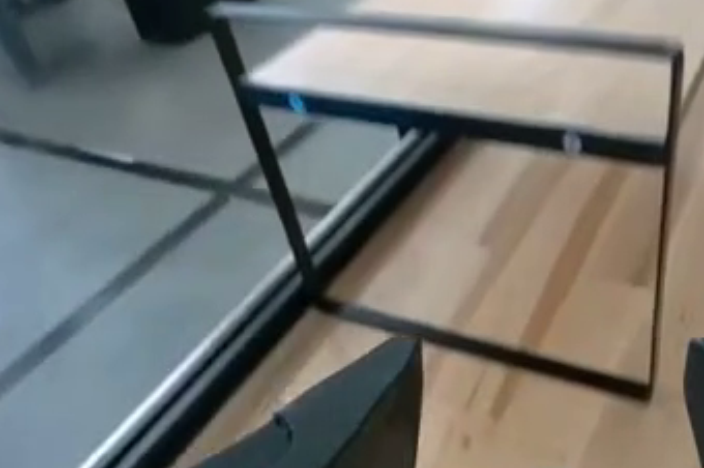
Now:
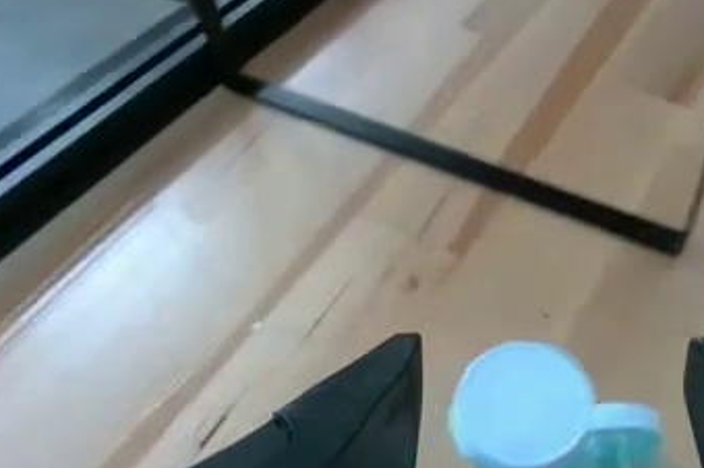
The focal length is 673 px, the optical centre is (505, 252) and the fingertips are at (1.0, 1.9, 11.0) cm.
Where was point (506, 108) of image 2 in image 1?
[517, 304]
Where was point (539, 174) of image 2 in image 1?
[547, 352]
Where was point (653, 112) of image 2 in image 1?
[621, 295]
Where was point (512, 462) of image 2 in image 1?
out of view
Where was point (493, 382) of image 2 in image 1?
out of view
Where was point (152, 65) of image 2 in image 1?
[268, 301]
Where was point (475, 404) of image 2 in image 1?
out of view
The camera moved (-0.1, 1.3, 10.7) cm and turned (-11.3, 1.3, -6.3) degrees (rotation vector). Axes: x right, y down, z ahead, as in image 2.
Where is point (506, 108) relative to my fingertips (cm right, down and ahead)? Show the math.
Same point in image 1: (517, 304)
Lens distortion: small
With the camera's turn undone = (517, 304) rotated by (11.3, -1.3, 6.3) degrees = (503, 171)
Shift in y = 171 − 108 = 63 px
Pixels from centre = 171 − 252 = -81 px
Depth = (focal length × move down − pixels from centre × move ahead) / shift = (673 × 1.3 − (-81) × 10.7) / 63 = (874.9 − (-866.7)) / 63 = 1741.6 / 63 = 27.6 cm
Right of the camera = (x − centre x) × depth / focal length = (506 − 505) × 27.6 / 673 = 0.0 cm
Down from the camera = (y − centre y) × depth / focal length = (108 − 252) × 27.6 / 673 = -5.9 cm
Offset = (right, down, depth) − fingertips = (0.0, -5.9, 27.6) − (1.0, 1.9, 11.0) = (-1.0, -7.8, 16.6) cm
Would closing now pinch that exact spot? no
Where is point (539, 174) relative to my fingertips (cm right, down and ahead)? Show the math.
Same point in image 1: (547, 352)
Lens distortion: small
With the camera's turn undone = (547, 352) rotated by (11.3, -1.3, 6.3) degrees = (527, 222)
Shift in y = 222 − 174 = 48 px
Pixels from centre = 222 − 252 = -30 px
Depth = (focal length × move down − pixels from centre × move ahead) / shift = (673 × 1.3 − (-30) × 10.7) / 48 = (874.9 − (-321)) / 48 = 1195.9 / 48 = 24.9 cm
Right of the camera = (x − centre x) × depth / focal length = (539 − 505) × 24.9 / 673 = 1.3 cm
Down from the camera = (y − centre y) × depth / focal length = (174 − 252) × 24.9 / 673 = -2.9 cm
Offset = (right, down, depth) − fingertips = (1.3, -2.9, 24.9) − (1.0, 1.9, 11.0) = (0.3, -4.8, 13.9) cm
Would closing now pinch that exact spot? no
